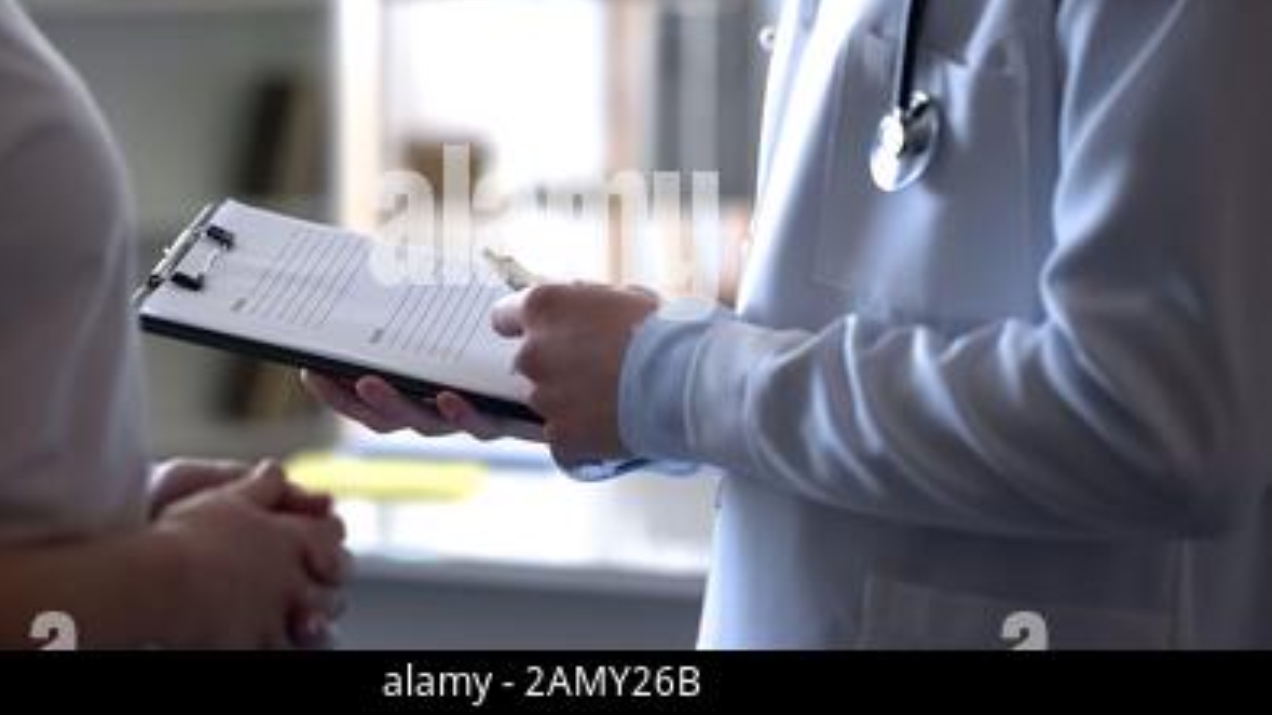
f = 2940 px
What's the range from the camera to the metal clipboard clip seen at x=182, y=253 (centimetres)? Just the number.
175.6
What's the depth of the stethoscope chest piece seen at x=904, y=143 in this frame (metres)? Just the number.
1.648
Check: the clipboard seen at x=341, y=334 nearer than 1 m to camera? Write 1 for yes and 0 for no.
0
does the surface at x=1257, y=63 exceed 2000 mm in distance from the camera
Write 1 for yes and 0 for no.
0
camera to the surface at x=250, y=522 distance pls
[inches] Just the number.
65.0
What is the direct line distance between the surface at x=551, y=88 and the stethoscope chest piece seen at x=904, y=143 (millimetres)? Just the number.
2626
